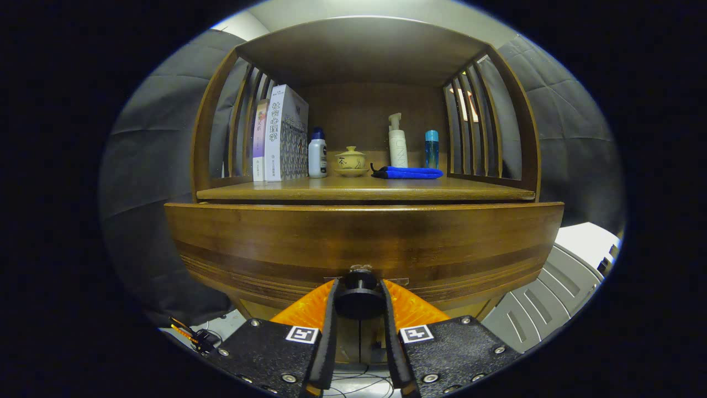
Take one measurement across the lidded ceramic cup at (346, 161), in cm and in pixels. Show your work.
Actual span ~ 6.7 cm
Endpoints: (336, 161), (365, 161)
Span in the image = 365 - 336 = 29 px
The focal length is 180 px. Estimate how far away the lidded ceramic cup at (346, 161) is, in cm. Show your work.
Depth = focal length * actual span / span in the image = 180 * 6.7 / 29 = 41.6 cm
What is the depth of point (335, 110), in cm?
48.1
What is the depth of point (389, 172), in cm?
34.6
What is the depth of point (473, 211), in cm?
12.6
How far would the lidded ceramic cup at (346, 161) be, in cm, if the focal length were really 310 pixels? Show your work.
Depth = focal length * actual span / span in the image = 310 * 6.7 / 29 = 71.6 cm
